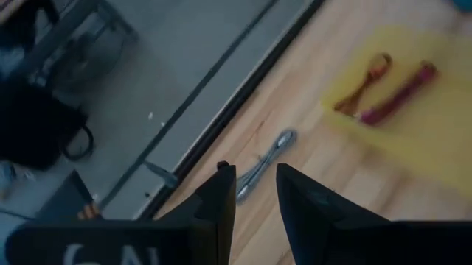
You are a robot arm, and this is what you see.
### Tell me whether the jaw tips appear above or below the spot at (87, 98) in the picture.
Below.

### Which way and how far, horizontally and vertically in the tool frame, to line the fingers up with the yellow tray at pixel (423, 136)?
274 millimeters to the right / 71 millimeters down.

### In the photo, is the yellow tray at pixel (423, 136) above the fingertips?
Yes.

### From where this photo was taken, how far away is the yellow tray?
Approximately 362 millimeters.

